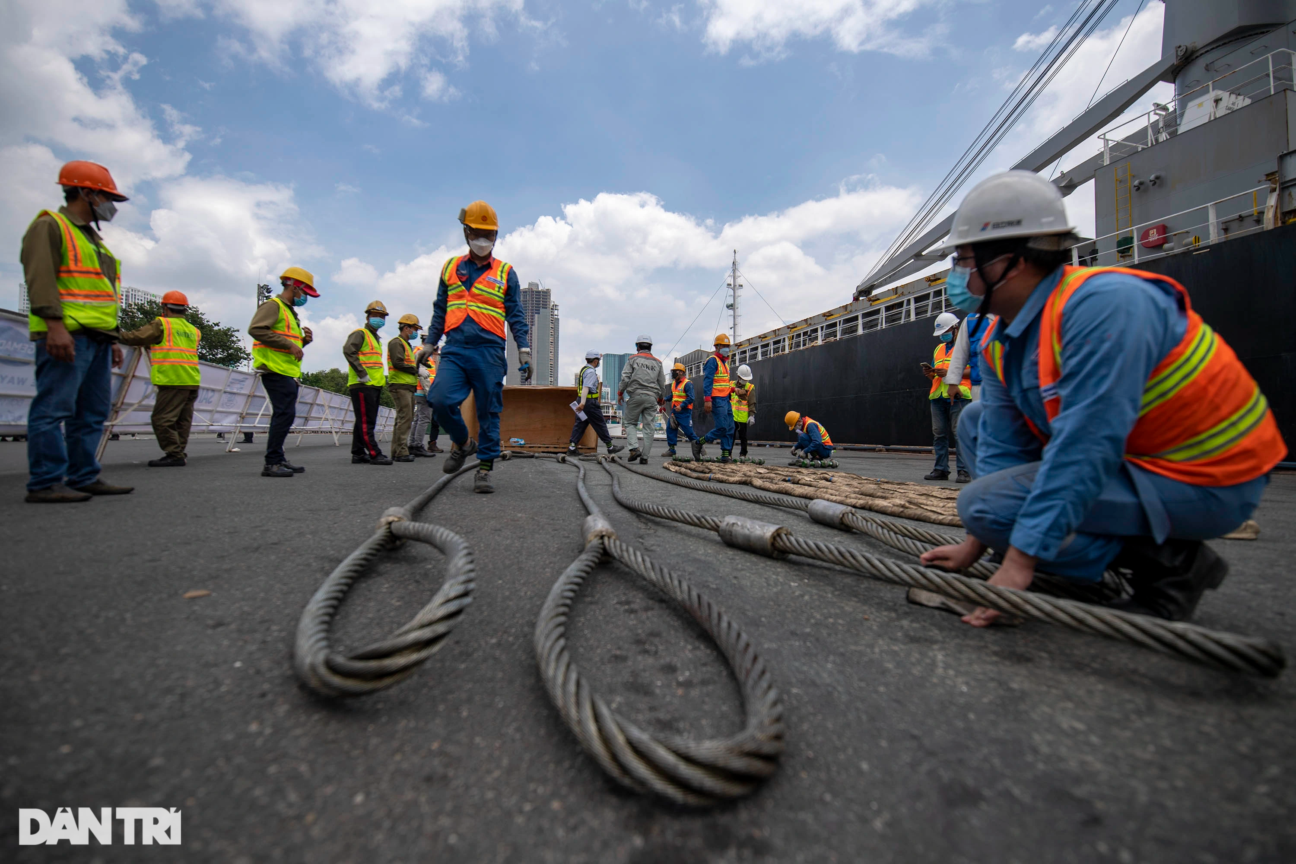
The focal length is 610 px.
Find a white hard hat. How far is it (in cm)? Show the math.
Location: (1012, 213)
Opposite edges: (954, 215), (1065, 210)
Size in pixels = sqrt((1065 - 954)**2 + (215 - 210)**2) = 111 px
Physical size ~ 28.0 cm
Distance from the camera = focal length * physical size / size in pixels = 610 * 28.0 / 111 = 153.9 cm
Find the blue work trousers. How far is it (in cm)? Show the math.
Location: (1106, 513)
Opposite edges: (960, 500), (1248, 518)
Size in pixels = sqrt((1248 - 960)**2 + (518 - 500)**2) = 289 px
Physical size ~ 64.8 cm
Distance from the camera = focal length * physical size / size in pixels = 610 * 64.8 / 289 = 136.8 cm
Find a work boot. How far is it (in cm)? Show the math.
Location: (1168, 576)
Opposite edges: (1108, 604), (1227, 569)
Size in pixels = sqrt((1227 - 1108)**2 + (604 - 569)**2) = 124 px
Physical size ~ 28.2 cm
Distance from the camera = focal length * physical size / size in pixels = 610 * 28.2 / 124 = 138.7 cm
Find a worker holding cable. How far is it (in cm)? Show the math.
Location: (1094, 412)
Opposite edges: (993, 179), (1183, 618)
Size in pixels = sqrt((1183 - 993)**2 + (618 - 179)**2) = 478 px
Physical size ~ 107.4 cm
Distance from the camera = focal length * physical size / size in pixels = 610 * 107.4 / 478 = 137.1 cm
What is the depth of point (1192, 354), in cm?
130.6
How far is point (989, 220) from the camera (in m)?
1.541
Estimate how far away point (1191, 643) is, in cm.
114.5
